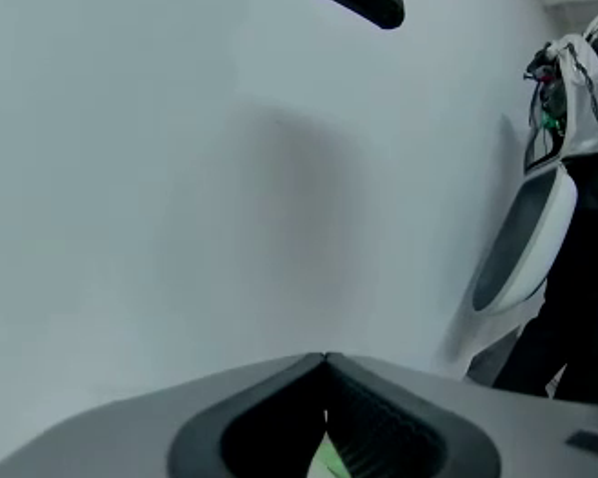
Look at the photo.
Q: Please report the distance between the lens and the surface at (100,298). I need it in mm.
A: Approximately 312 millimeters.
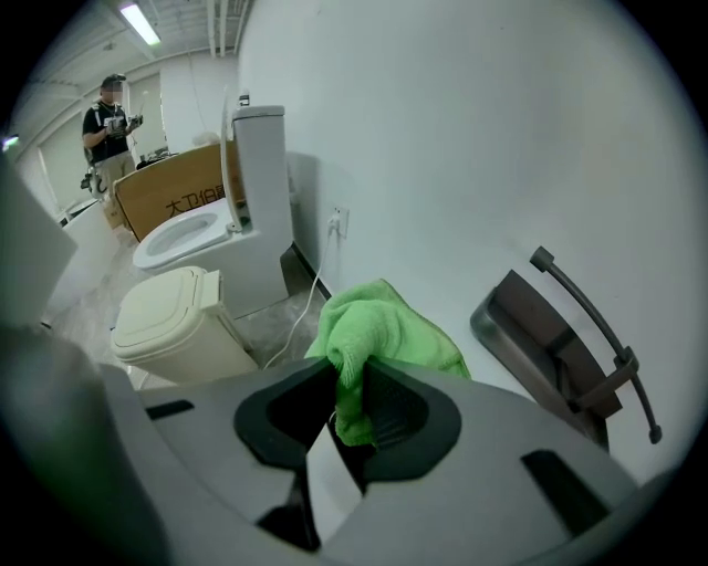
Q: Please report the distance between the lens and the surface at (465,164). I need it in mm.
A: Approximately 154 millimeters.
